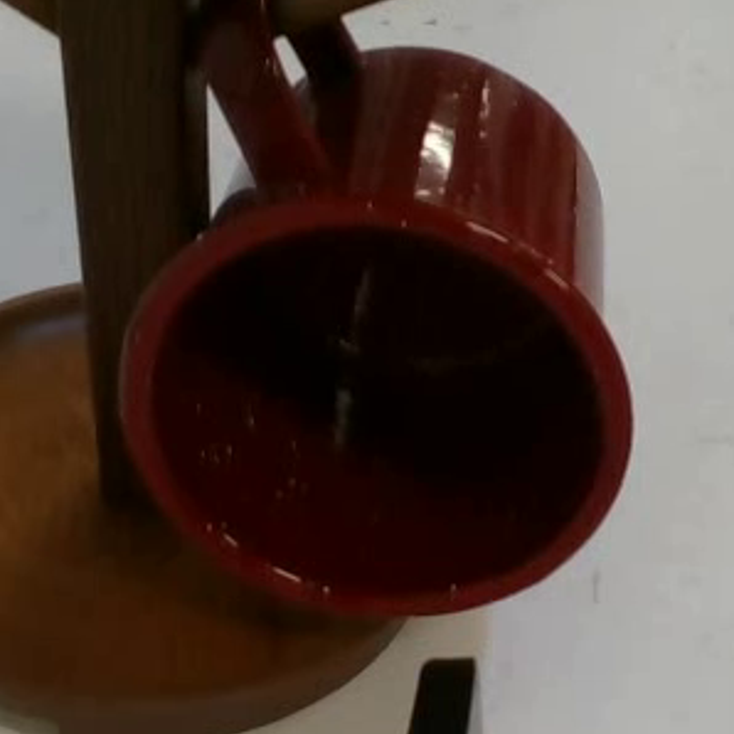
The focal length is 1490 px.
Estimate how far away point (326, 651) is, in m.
0.342
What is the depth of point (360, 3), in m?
0.274
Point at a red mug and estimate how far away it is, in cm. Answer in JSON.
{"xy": [375, 395], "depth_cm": 37.5}
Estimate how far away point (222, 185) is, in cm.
49.6
